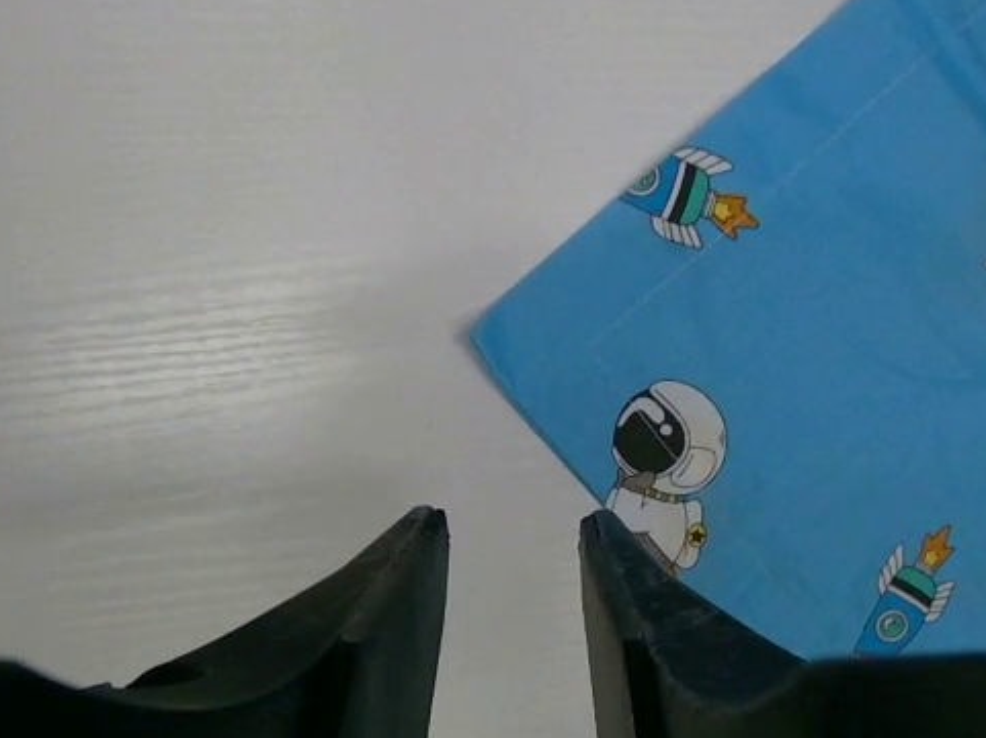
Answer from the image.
The left-right offset of the cloth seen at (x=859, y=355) with respect to the end effector is 10 cm right.
The gripper's remaining advance to be level with the cloth is 9 cm.
